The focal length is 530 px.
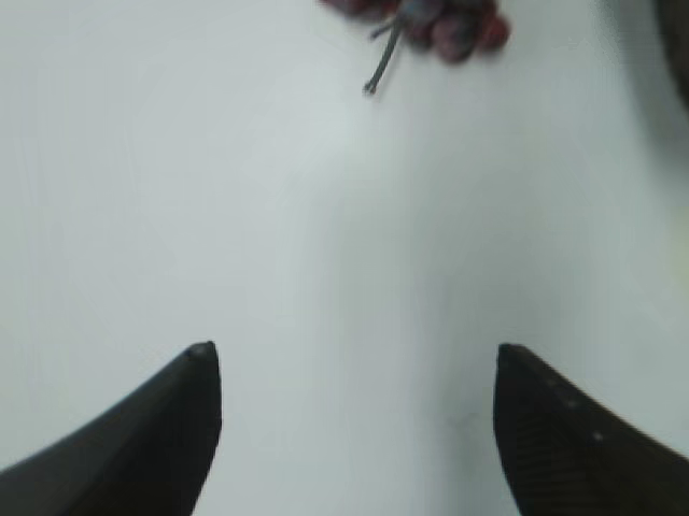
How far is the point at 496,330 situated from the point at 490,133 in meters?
0.106

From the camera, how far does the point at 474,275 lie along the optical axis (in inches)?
11.18

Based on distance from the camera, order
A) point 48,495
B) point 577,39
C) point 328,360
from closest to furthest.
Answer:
point 48,495
point 577,39
point 328,360

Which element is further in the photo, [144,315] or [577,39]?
[144,315]

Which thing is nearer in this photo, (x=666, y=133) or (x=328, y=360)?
(x=666, y=133)

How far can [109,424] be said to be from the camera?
0.084m

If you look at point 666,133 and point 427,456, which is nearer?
point 666,133

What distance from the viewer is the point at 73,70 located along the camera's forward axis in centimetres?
28.9

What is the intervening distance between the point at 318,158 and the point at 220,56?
73mm

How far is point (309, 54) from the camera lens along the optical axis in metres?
0.271

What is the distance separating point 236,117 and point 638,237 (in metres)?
0.216

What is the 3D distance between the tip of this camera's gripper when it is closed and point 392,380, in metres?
0.190

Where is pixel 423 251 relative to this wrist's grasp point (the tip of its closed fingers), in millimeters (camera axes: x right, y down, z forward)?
(39, -28, 165)

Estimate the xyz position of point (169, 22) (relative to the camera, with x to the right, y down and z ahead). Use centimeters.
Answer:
(-9.3, -11.5, 27.7)

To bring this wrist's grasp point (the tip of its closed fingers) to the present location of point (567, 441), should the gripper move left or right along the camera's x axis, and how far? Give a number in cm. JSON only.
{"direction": "right", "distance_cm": 3.2}

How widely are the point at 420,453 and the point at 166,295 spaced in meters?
0.175

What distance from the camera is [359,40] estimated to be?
0.267 meters

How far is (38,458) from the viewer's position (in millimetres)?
75

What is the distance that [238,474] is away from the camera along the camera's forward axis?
1.084ft

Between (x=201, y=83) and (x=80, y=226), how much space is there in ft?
0.366

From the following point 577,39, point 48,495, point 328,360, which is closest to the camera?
point 48,495

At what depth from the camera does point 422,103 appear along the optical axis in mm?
269

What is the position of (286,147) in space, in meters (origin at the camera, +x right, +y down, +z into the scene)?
(-0.033, -0.051, 0.283)

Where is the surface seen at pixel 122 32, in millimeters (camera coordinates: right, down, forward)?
(-119, -111, 282)

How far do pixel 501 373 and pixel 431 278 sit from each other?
0.176 m

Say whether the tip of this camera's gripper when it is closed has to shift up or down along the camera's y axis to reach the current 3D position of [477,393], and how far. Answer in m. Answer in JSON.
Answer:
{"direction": "down", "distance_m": 0.052}

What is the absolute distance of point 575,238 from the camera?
273 mm
